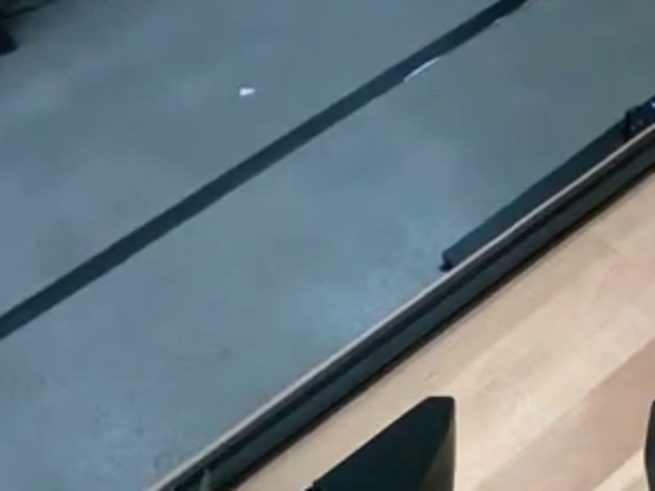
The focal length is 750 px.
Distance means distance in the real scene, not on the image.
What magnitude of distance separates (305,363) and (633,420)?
1.177m

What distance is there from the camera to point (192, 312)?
69.60 inches

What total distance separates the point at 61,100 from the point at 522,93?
54.99 inches

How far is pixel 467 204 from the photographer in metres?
1.749

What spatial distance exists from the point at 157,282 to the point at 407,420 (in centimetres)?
181.2

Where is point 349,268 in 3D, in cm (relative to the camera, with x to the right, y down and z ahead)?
(5.5, 5.3, 171.9)

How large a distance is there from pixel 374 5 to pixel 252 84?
47.3cm

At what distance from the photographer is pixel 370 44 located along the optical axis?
228.2 centimetres

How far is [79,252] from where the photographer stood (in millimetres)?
2006

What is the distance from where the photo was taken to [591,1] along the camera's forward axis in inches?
84.80

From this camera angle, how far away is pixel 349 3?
8.038ft

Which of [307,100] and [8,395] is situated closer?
[8,395]

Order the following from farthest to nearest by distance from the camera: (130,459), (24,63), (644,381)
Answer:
1. (24,63)
2. (130,459)
3. (644,381)

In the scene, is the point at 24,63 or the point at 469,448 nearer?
the point at 469,448

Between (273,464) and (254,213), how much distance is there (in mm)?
1463

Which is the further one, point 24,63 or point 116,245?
point 24,63

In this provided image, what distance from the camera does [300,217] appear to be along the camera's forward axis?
1874 mm

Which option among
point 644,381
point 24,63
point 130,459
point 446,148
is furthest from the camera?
point 24,63

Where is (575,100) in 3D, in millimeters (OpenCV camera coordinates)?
(641, -381, 1890)

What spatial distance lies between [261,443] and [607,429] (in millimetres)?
224

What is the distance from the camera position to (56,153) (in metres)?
2.316

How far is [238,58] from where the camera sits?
2.402 meters

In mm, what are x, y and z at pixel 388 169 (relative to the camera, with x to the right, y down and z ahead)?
(158, -189, 1903)
